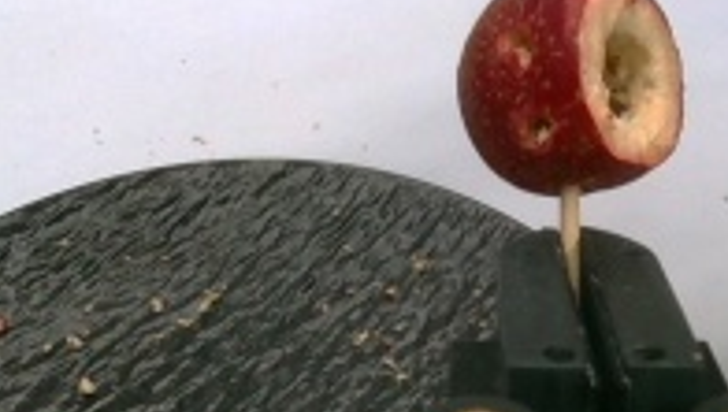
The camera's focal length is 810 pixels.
please estimate depth for the cored red fruit at 573,79
8.6 centimetres

Which is the more distant of the thin wooden skewer at 570,202 and the plate at 261,295?
The plate

farther from camera: the spot at 310,154 than the spot at 176,172?
Yep

Which lies at the greater depth: the spot at 663,46 or the spot at 421,380?
The spot at 421,380

What's the 3D distance the cored red fruit at 573,79 to the thin wooden skewer at 570,202?
1.6 centimetres

From where this photo was taken, how far away is the spot at 165,217?
24.0 centimetres

Quick one: depth of the spot at 481,250?
23.4 centimetres

How far away from the viewer does the spot at 195,76 sit?
32.7 centimetres

